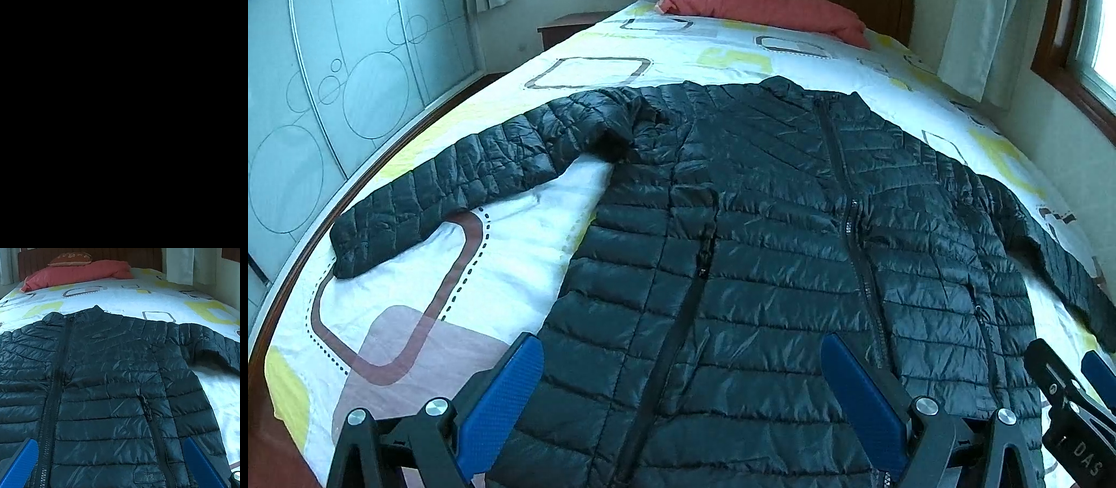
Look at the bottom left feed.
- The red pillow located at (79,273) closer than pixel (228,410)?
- no
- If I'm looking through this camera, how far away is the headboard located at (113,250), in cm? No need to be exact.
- ~151 centimeters
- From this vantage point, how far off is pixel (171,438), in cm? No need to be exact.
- ~23 centimeters
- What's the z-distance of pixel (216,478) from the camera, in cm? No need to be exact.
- ~6 centimeters
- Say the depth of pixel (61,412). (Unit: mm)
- ~256 millimeters
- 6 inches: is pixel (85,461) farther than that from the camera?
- yes
